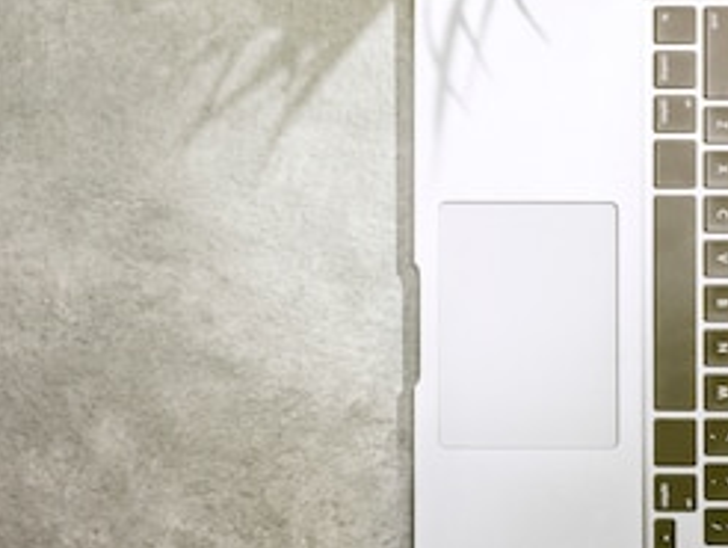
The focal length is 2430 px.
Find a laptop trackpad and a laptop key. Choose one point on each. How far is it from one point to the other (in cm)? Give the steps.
Laptop trackpad: pixel (528, 324), depth ≈ 104.7 cm
Laptop key: pixel (676, 303), depth ≈ 103.6 cm
Difference across the image ≈ 6.2 cm
Depth difference = 104.7 − 103.6 = 1.1 cm
Straight-line distance = √(difference across the image² + depth difference²) = √(6.2² + 1.1²) = 6.3 cm
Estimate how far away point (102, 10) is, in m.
1.074
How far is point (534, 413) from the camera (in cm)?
104.5
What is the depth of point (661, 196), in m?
1.037
